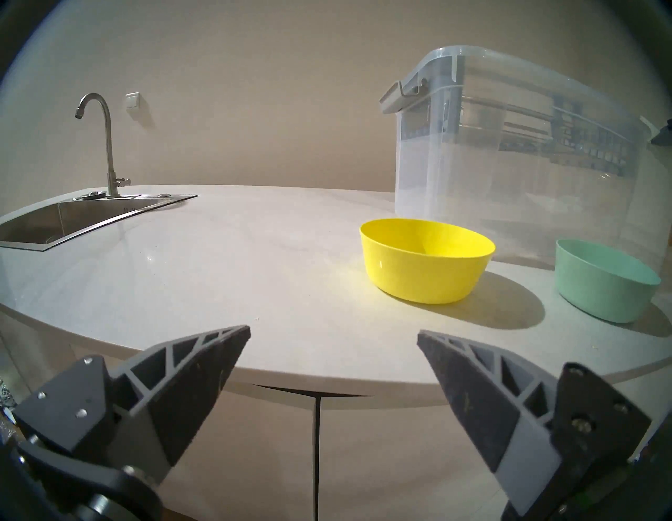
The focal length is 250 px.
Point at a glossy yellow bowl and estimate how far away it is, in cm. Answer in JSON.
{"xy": [426, 259], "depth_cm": 17.5}
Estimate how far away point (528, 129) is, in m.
0.255
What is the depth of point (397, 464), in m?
0.133
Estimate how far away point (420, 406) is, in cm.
12.8
